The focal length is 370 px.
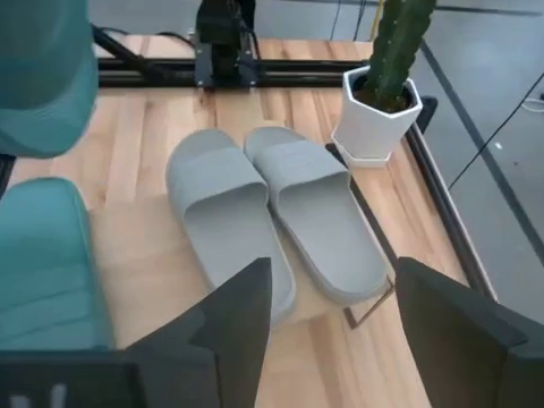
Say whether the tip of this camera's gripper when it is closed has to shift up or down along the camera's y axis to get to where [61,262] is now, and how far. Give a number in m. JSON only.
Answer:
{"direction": "down", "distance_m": 0.033}

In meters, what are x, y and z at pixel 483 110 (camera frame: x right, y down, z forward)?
(1.310, -0.580, 2.150)

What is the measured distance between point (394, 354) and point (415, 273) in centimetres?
47.6

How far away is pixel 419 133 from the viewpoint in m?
0.742

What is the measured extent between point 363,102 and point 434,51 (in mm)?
2289

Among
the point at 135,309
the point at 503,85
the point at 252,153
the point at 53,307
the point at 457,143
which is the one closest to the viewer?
the point at 53,307

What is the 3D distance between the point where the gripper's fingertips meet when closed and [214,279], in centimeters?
27.7

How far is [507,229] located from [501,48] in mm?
1722

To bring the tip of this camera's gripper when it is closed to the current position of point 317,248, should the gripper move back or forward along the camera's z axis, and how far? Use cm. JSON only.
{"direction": "forward", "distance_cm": 28.7}

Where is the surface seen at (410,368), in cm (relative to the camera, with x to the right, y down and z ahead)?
(19.4, 23.0, 49.1)

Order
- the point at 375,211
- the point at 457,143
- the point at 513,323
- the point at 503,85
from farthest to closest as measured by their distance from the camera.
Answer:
the point at 503,85
the point at 457,143
the point at 375,211
the point at 513,323

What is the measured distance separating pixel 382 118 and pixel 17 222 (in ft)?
1.652

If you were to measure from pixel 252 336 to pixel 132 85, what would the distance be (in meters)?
0.798

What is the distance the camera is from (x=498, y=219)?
1676 mm

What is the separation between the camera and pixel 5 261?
1.103 ft

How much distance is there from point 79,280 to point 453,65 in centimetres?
270.8

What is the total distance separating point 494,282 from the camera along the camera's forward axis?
1491mm

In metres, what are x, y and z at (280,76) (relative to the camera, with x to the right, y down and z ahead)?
(0.021, -0.282, 0.812)

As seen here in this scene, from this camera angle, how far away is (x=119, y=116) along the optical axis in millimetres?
730

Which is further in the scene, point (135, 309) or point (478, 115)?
point (478, 115)

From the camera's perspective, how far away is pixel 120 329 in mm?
364

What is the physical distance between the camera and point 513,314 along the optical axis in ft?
0.217

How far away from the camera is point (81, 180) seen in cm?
63.8

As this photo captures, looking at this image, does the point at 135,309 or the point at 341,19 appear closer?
the point at 135,309

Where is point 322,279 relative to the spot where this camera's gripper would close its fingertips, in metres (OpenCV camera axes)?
(0.033, 0.059, 0.269)

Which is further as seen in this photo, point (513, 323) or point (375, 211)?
point (375, 211)

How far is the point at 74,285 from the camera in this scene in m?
0.335
